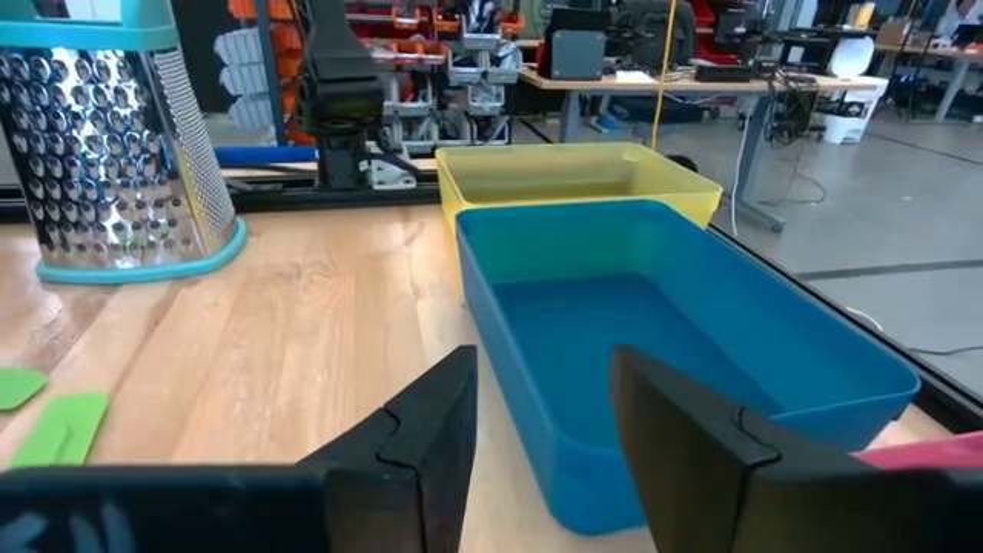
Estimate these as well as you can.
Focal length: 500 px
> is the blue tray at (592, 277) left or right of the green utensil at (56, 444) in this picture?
right
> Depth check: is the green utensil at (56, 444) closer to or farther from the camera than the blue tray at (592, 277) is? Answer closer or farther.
closer
